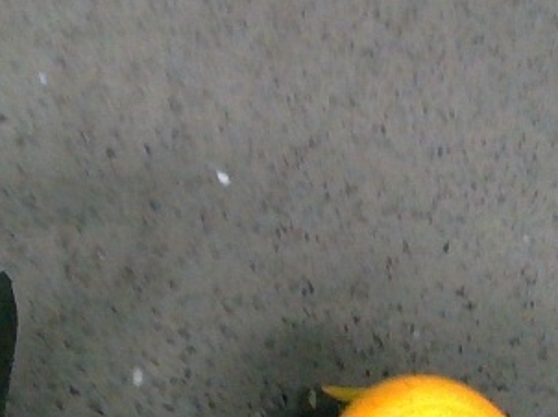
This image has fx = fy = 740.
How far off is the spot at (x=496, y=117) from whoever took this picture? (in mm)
245 millimetres
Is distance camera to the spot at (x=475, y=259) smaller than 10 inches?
yes
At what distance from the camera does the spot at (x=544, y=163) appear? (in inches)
9.6 inches
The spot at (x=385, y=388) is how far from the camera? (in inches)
4.4 inches
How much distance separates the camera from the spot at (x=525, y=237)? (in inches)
9.0 inches
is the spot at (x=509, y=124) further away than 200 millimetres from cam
yes
